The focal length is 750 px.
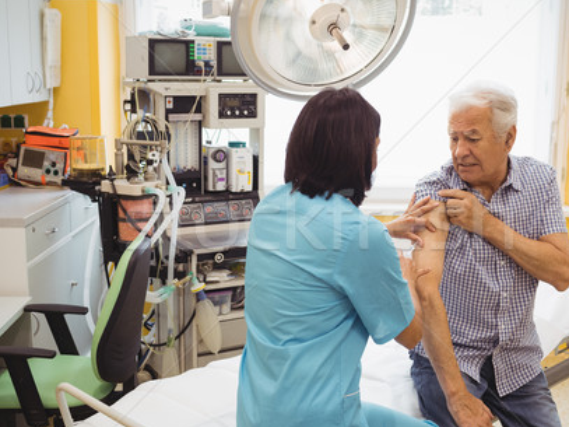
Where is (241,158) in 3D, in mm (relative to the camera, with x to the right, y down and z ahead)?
(-182, -229, 3190)

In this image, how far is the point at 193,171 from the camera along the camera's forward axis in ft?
10.6

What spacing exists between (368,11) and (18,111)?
2852 mm

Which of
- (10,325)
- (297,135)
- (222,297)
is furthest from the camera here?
(222,297)

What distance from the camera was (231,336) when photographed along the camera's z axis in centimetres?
316

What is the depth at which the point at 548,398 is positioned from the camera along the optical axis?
1.87m

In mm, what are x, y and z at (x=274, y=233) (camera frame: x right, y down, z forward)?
(-19, 39, 1485)

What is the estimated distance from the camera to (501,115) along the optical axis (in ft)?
6.00

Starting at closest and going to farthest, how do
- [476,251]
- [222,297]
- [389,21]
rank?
[389,21], [476,251], [222,297]

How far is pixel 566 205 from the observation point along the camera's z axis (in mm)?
3960

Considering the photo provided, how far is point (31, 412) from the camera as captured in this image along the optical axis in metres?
2.26

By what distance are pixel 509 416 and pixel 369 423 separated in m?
0.46

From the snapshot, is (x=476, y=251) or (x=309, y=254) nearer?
(x=309, y=254)

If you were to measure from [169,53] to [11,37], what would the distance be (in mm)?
671

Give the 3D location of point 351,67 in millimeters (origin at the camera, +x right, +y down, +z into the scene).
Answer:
(116, -252, 1304)

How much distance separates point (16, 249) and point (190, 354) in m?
0.83

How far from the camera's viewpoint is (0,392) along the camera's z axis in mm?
2343

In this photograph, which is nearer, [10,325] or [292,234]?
[292,234]

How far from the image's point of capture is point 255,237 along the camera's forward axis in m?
1.51

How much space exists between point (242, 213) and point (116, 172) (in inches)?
21.4

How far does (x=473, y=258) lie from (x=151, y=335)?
6.12ft

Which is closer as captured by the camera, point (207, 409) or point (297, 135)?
point (297, 135)

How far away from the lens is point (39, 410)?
225 centimetres
